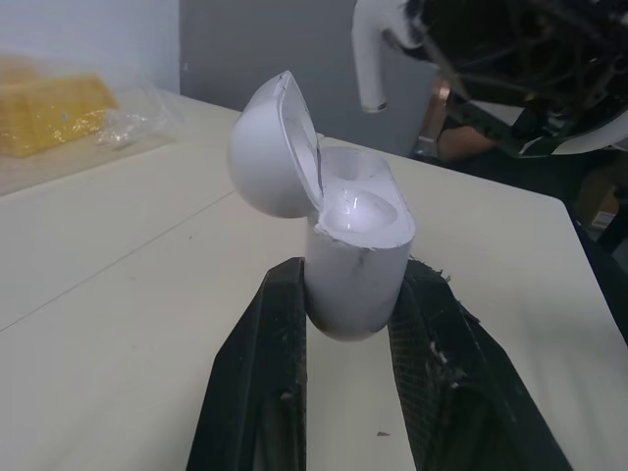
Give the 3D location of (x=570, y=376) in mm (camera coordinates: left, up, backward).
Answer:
(-180, -99, -269)

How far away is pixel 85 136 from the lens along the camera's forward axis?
46.7 cm

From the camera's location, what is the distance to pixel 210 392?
2.31 inches

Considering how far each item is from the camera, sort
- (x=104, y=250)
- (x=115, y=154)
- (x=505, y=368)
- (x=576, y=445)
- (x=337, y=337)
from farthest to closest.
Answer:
1. (x=115, y=154)
2. (x=104, y=250)
3. (x=576, y=445)
4. (x=337, y=337)
5. (x=505, y=368)

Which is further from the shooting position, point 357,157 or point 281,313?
point 357,157

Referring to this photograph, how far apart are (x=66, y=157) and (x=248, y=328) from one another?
48.0cm

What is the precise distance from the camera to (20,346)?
0.730 feet

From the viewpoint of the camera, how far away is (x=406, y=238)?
0.228ft

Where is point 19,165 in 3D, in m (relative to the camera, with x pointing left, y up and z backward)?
(0.318, 0.075, -0.411)

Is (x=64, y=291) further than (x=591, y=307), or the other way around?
(x=591, y=307)

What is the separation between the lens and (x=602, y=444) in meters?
0.226

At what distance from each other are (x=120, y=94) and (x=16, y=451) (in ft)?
1.460

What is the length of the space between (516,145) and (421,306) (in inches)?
3.21

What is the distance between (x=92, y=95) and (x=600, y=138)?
527 millimetres

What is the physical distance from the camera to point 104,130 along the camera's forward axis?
0.477 metres

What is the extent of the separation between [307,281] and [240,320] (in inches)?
0.65

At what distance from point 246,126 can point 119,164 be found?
1.484ft

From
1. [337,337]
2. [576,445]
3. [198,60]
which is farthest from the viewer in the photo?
[198,60]

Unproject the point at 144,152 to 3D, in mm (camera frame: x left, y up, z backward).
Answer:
(219, 107, -495)

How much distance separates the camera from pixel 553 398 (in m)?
0.248

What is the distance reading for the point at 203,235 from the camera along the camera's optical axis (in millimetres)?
349

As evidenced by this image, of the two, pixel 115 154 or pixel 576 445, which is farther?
pixel 115 154

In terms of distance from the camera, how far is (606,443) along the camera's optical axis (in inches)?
8.95
